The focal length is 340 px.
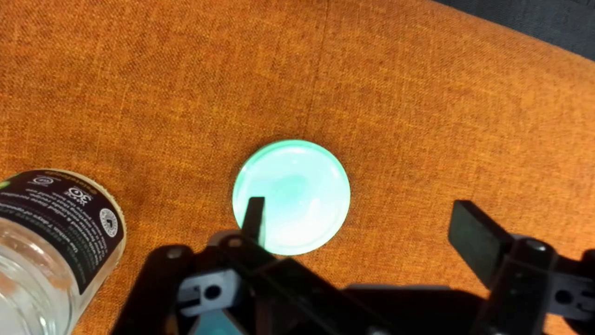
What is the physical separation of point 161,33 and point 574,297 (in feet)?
0.812

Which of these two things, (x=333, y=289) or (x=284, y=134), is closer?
(x=333, y=289)

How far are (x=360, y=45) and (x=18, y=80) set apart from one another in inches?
8.79

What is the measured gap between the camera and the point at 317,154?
0.244m

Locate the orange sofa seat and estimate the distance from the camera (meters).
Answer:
(153, 102), 0.227 meters

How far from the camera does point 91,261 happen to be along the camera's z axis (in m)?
0.181

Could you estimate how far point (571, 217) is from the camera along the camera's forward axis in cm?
30.3

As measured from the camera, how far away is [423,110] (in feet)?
0.865

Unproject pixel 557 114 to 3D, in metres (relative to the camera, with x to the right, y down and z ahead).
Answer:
(0.217, -0.046, 0.285)

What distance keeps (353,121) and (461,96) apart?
9.1 centimetres

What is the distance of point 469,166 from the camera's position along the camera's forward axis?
0.907ft

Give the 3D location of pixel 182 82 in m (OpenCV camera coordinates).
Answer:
(-0.077, -0.058, 0.229)

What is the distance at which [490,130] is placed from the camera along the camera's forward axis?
275mm

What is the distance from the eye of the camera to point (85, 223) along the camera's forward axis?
0.188m

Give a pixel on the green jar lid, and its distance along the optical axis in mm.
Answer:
[293, 195], 246 mm

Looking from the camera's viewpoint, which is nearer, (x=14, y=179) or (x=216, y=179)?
(x=14, y=179)

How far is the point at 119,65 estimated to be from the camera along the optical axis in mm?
220

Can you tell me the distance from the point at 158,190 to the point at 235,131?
0.222 feet

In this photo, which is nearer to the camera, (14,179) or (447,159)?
(14,179)
